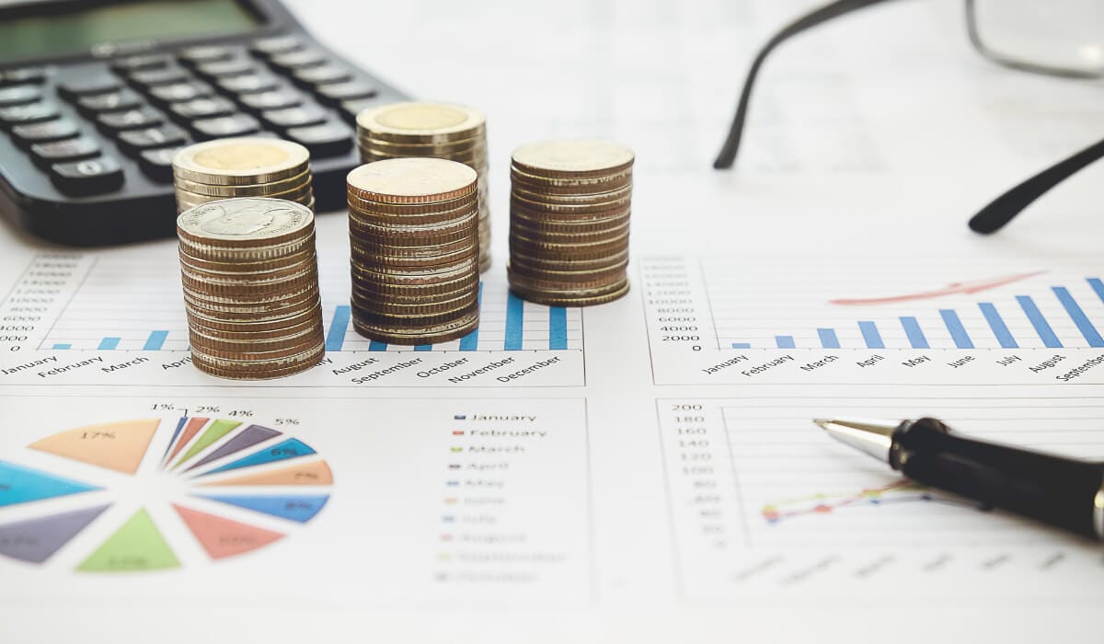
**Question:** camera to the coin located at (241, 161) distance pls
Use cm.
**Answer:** Approximately 33.3 centimetres.

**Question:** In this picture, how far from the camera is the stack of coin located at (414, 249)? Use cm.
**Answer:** 31.3 centimetres from the camera.

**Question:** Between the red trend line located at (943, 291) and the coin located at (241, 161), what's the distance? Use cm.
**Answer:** 13.5 centimetres

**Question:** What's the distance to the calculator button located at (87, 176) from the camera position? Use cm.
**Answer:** Roughly 34.8 centimetres.

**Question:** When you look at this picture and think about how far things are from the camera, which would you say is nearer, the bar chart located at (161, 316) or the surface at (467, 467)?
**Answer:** The surface at (467, 467).

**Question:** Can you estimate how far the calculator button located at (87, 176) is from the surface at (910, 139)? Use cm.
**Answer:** roughly 19.0 centimetres

